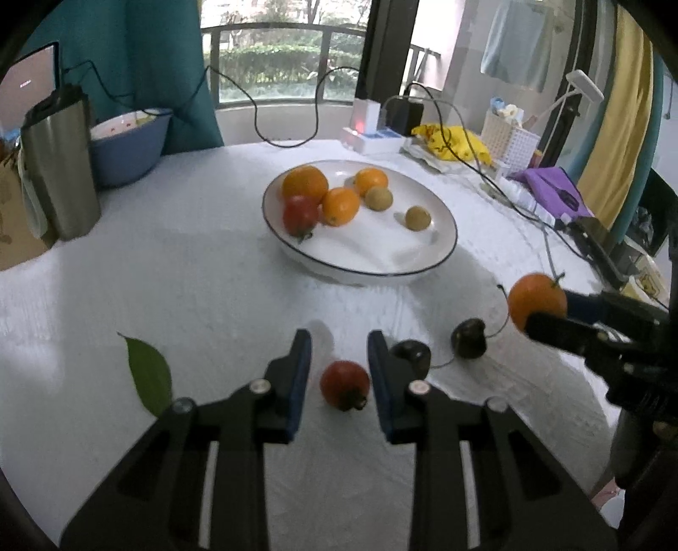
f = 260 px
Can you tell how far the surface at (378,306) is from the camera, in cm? Around 18.5 centimeters
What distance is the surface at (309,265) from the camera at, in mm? Around 178 millimeters
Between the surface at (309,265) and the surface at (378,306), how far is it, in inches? Around 2.3 inches
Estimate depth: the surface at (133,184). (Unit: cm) Around 25.8 centimeters
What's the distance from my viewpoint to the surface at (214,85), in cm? Around 126.3 centimeters
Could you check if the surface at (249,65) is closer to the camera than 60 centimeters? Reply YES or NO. NO
